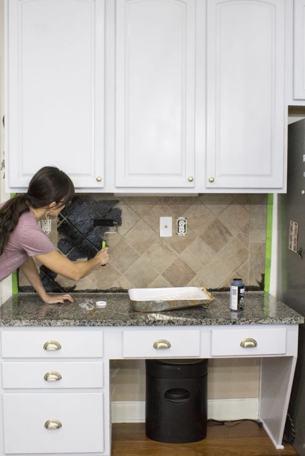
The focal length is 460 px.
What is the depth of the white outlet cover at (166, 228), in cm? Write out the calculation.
Endpoints: (165, 216), (165, 237)
Real size ~ 12.8 cm
Size in pixels = 237 - 216 = 21 px
Distance from the camera = focal length * real size / size in pixels = 460 * 12.8 / 21 = 280.4 cm
